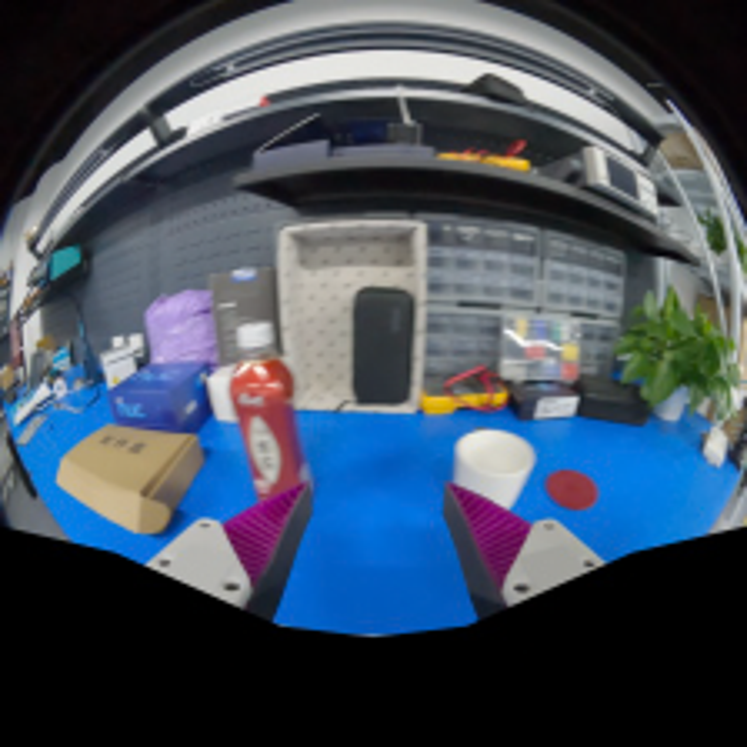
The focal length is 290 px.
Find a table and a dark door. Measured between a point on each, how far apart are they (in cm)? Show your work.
Table: at (385, 535), depth ≈ 28.3 cm
Dark door: at (381, 348), depth ≈ 51.4 cm
Offset across the image ≈ 22.0 cm
Depth offset = 51.4 − 28.3 = 23.1 cm
Straight-line distance = √(offset across the image² + depth offset²) = √(22.0² + 23.1²) = 31.9 cm
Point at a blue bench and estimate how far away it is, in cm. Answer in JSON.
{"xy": [385, 501], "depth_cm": 33.5}
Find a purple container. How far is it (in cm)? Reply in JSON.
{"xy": [181, 325], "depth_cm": 54.9}
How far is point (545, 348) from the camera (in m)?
0.531
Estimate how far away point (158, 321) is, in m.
0.543
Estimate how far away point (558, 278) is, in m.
0.524
